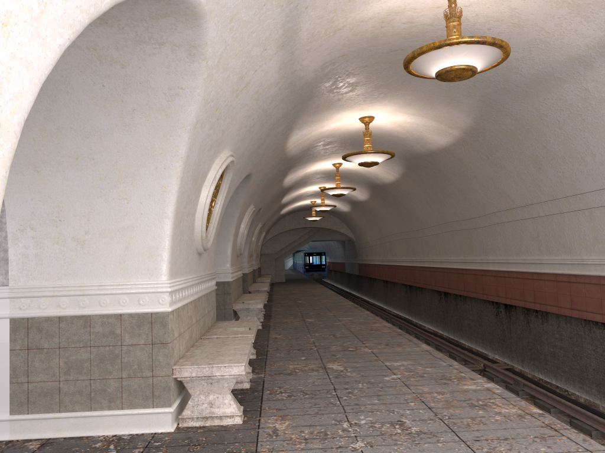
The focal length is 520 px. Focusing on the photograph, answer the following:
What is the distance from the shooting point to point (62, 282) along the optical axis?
4327mm

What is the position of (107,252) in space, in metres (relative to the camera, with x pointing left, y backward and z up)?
(1.62, -4.35, -0.22)

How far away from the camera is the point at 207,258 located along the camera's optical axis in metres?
6.83

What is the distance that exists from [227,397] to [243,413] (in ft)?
1.16

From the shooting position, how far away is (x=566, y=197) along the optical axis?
809 centimetres

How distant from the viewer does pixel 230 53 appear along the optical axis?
400cm

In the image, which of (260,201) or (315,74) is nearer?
(315,74)

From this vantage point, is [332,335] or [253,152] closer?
[253,152]

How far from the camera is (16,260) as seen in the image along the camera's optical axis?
432cm

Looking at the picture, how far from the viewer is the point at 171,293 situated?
4.47 meters

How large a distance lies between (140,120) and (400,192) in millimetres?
12496

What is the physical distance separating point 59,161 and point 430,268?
13.3 meters

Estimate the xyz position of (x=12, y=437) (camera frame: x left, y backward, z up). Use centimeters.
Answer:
(233, -421, -170)

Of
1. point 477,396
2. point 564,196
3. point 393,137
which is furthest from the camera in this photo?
point 393,137

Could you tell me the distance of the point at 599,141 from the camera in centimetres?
677

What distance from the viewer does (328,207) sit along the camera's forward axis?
19276mm

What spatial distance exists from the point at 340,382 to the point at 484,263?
281 inches

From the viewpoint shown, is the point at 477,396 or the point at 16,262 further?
the point at 477,396

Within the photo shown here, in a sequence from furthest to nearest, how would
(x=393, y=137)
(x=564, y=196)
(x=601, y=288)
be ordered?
1. (x=393, y=137)
2. (x=564, y=196)
3. (x=601, y=288)

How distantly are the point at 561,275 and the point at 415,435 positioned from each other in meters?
5.80

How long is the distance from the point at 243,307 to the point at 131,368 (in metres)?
6.10

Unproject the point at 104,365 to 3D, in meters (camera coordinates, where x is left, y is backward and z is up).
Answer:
(1.62, -4.29, -1.15)

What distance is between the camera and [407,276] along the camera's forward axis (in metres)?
18.7
